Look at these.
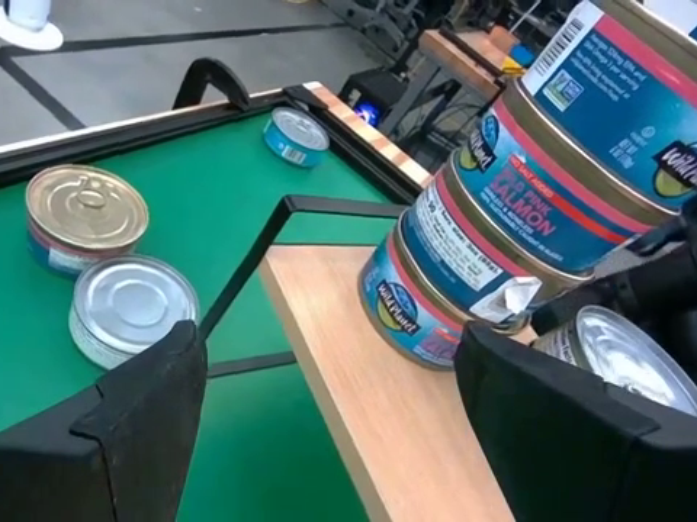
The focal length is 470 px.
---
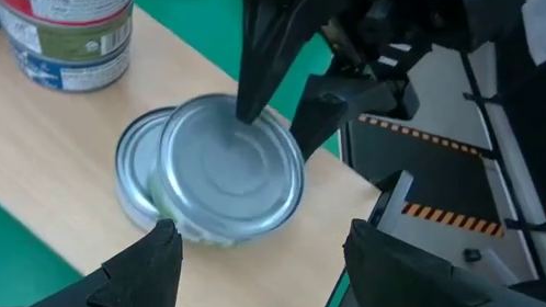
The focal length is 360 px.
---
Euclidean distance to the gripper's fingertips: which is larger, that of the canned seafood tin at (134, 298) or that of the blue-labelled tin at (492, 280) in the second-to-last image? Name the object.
the canned seafood tin

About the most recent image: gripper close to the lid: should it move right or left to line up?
left

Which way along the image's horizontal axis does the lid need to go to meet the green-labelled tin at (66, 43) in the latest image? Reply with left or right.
left

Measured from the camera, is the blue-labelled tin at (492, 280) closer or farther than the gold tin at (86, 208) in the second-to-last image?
closer

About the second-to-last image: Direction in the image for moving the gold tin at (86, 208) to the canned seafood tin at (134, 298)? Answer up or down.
down

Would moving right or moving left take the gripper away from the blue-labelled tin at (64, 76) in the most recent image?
right

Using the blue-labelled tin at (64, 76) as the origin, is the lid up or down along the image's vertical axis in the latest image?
down

